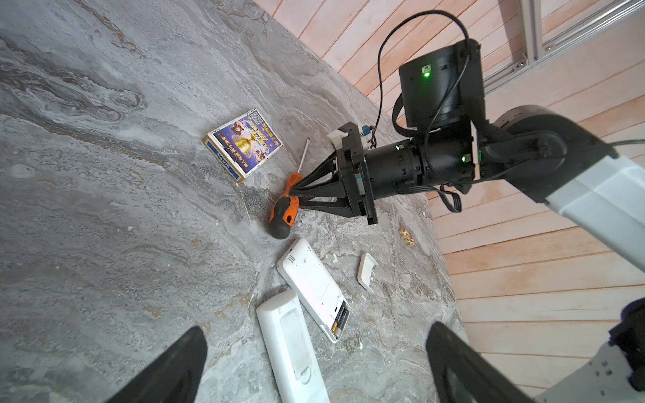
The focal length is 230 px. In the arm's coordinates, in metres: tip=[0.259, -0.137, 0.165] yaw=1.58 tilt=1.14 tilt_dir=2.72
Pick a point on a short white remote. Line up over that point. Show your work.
Short white remote: pixel (311, 279)
Where the gripper would land: (192, 341)
Gap right in the image: about 0.120 m
Gap up in the image: about 0.062 m
Image right, in the arm's axes = (cos(yaw), sin(yaw)) = (cos(1.58), sin(1.58)) = (-0.009, 1.000)
Image up, in the arm's axes = (-sin(yaw), cos(yaw)) = (-1.000, -0.009)
Move = gap right * image right + gap up * image up = 0.120 * (-0.009, 1.000) + 0.062 * (-1.000, -0.009) = (-0.063, 0.119) m
New position = tip + move = (0.259, -0.137) + (-0.063, 0.119) = (0.196, -0.018) m
Length of the move = sqrt((-0.063)^2 + 0.119^2) = 0.135 m
Lined up before moving (within 0.02 m)? 0.135 >= 0.02, so no
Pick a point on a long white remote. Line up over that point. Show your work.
Long white remote: pixel (290, 348)
Where the gripper would land: (192, 341)
Gap right in the image: about 0.088 m
Gap up in the image: about -0.007 m
Image right, in the arm's axes = (cos(yaw), sin(yaw)) = (cos(1.58), sin(1.58)) = (-0.009, 1.000)
Image up, in the arm's axes = (-sin(yaw), cos(yaw)) = (-1.000, -0.009)
Move = gap right * image right + gap up * image up = 0.088 * (-0.009, 1.000) + (-0.007) * (-1.000, -0.009) = (0.006, 0.088) m
New position = tip + move = (0.259, -0.137) + (0.006, 0.088) = (0.265, -0.049) m
Length of the move = sqrt(0.006^2 + 0.088^2) = 0.088 m
Lined up before moving (within 0.02 m)? 0.088 >= 0.02, so no
